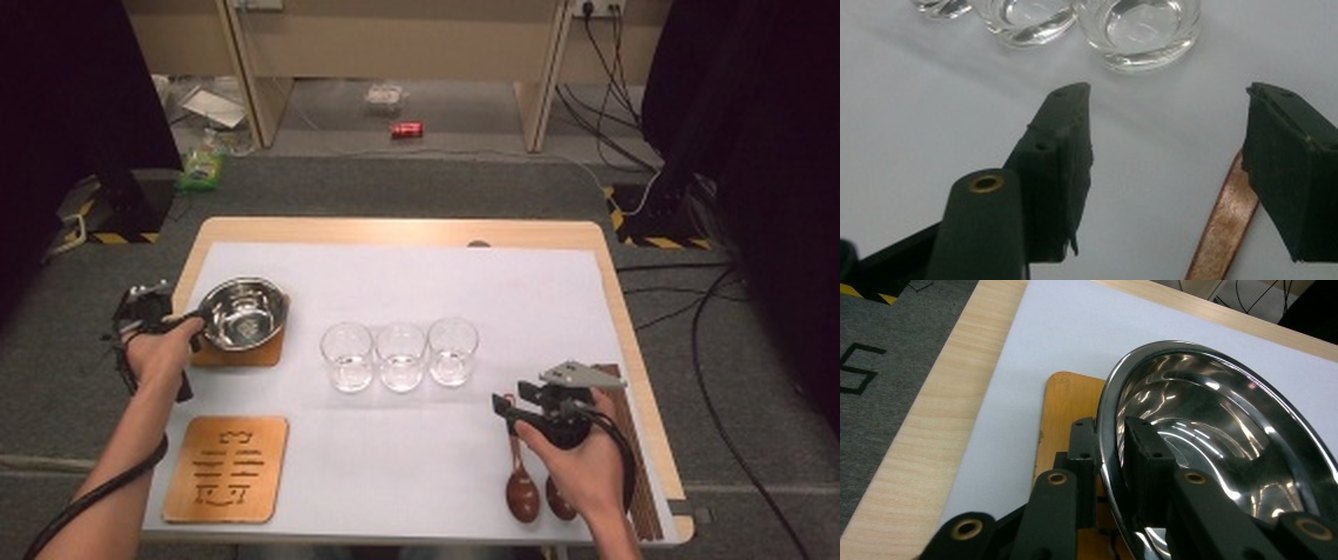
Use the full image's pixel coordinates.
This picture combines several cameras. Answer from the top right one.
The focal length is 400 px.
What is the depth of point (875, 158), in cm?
21.1
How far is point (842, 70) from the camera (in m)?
0.258
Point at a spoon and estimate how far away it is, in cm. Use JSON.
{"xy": [1222, 228], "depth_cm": 15.3}
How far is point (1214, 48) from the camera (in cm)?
21.2
